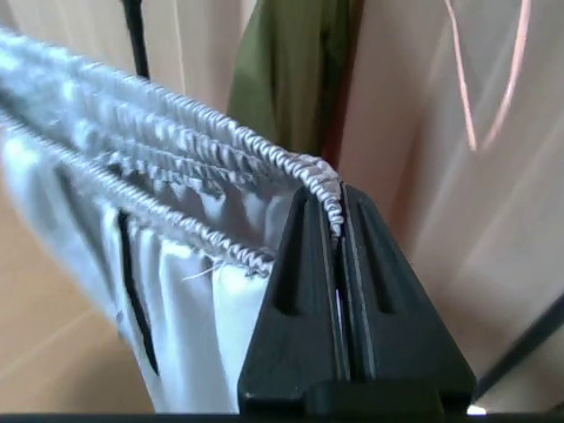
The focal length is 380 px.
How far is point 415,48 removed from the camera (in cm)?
52.6

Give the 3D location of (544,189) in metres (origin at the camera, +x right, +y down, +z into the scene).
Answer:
(0.390, -0.032, 0.541)

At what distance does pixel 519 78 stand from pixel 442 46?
0.110 metres

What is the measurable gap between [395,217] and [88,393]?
0.822 meters

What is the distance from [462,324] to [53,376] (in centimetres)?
96.8

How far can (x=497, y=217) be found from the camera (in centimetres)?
61.2

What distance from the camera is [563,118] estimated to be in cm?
47.6

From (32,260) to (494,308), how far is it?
1.244m

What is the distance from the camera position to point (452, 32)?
1.617 ft

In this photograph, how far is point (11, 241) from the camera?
1.219 m

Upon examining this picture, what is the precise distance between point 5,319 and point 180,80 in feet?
2.633

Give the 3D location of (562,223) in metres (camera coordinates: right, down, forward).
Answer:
(0.427, 0.019, 0.553)

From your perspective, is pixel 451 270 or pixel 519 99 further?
pixel 451 270

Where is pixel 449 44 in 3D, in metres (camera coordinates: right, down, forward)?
(0.228, -0.228, 0.504)

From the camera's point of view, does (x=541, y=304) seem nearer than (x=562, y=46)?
No

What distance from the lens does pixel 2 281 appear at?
44.26 inches

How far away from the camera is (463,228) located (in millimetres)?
666

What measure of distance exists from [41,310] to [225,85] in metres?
0.815

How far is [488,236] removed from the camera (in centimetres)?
64.4

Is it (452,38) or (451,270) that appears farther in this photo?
(451,270)

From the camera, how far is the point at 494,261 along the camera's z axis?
665mm
